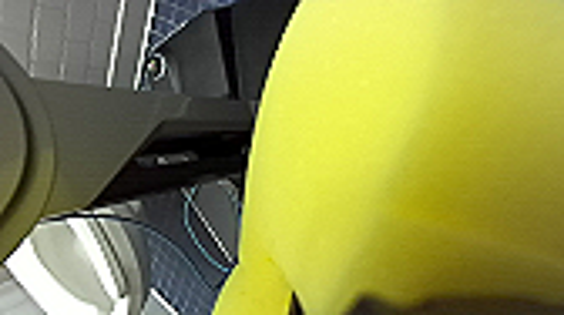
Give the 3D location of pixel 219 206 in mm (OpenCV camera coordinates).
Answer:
(-104, 88, 562)

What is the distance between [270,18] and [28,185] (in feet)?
1.64

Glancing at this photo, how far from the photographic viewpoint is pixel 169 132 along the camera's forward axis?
0.736 ft

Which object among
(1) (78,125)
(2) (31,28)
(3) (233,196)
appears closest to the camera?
(1) (78,125)

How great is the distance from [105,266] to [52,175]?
57.7 cm

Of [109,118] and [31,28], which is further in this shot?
[31,28]

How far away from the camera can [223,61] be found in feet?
1.81

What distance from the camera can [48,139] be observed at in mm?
134

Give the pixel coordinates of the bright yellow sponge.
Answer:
[421, 152]

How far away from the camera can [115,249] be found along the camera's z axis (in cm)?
61.6

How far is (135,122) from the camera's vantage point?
0.19m

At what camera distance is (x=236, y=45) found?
57.4 centimetres

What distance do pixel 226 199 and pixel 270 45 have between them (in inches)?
11.62

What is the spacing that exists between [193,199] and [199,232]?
2.73 inches

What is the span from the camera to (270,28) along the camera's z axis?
53.3cm

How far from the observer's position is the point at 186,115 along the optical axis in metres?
0.23

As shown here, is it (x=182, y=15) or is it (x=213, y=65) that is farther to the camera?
(x=182, y=15)

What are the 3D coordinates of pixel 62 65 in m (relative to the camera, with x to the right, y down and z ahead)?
(-0.744, -0.334, 1.022)
